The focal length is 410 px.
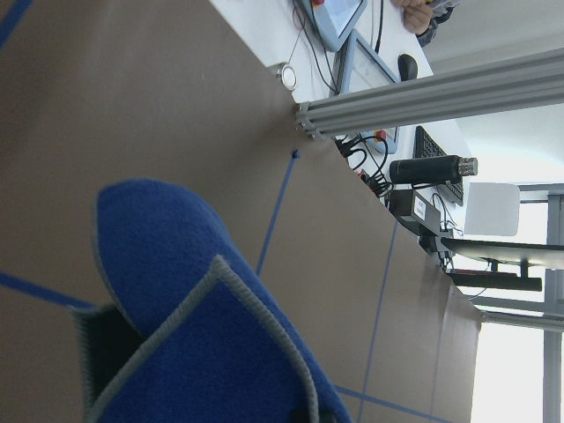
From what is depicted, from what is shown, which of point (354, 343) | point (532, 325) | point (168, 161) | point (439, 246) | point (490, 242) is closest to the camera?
point (168, 161)

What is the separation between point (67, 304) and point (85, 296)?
0.059 ft

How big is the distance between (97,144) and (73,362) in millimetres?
222

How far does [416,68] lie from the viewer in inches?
49.85

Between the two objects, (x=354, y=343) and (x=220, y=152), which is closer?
(x=220, y=152)

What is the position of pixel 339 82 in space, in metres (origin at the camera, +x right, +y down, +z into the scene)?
(0.133, -0.305, 0.951)

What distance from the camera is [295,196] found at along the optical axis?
68.3 centimetres

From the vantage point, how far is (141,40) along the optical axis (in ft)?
1.526

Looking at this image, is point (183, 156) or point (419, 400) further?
point (419, 400)

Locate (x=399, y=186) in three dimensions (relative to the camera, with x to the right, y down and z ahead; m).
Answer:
(0.351, -0.083, 1.228)

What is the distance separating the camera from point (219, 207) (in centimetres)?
55.6

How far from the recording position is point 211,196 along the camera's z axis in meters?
0.544

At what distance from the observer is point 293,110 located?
0.671 metres

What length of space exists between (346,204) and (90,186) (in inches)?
19.86

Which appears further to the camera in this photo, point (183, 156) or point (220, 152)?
point (220, 152)

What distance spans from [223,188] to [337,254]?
31.0 cm

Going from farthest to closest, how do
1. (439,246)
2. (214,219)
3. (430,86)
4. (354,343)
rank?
(439,246) → (354,343) → (430,86) → (214,219)

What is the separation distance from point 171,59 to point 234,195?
19.2 cm

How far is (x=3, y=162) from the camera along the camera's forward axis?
0.362 metres

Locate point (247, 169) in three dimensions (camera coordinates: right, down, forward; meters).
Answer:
(-0.051, -0.064, 0.596)

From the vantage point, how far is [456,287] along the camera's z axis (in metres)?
1.319

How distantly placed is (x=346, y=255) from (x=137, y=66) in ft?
1.685

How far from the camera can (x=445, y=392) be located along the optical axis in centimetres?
122.2
